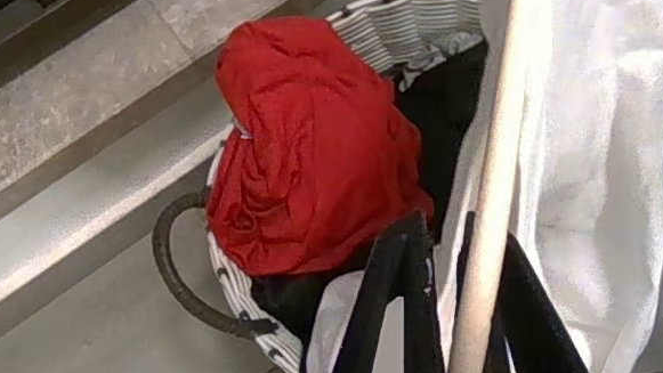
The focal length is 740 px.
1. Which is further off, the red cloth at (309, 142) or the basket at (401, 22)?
The basket.
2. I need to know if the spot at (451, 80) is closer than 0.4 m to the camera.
No.
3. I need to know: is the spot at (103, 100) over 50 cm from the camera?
Yes.
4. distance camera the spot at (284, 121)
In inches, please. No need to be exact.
23 in.
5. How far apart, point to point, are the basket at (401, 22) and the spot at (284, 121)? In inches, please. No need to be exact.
7 in.
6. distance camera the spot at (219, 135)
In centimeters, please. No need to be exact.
86 cm.
